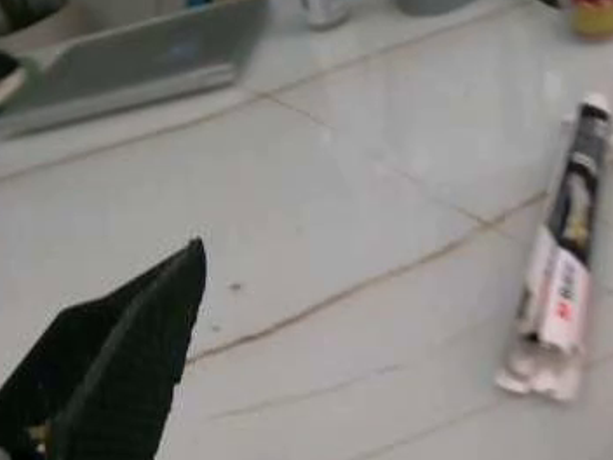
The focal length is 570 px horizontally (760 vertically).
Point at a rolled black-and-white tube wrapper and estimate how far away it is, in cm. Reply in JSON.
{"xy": [566, 239], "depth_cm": 31.1}
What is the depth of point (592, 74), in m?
0.469
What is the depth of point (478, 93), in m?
0.491
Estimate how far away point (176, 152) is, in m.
0.541
